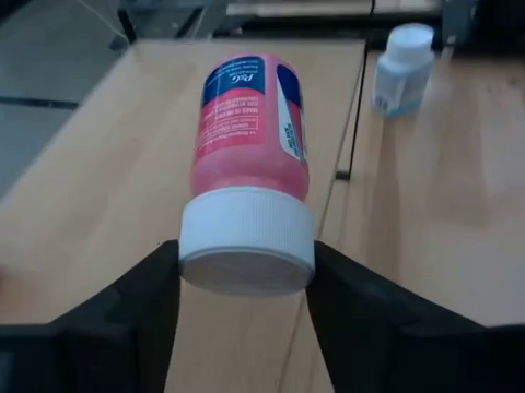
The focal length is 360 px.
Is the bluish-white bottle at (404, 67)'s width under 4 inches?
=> yep
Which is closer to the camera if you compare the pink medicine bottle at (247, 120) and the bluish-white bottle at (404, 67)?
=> pink medicine bottle
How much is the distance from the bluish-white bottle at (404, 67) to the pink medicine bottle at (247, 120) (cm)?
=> 33.5
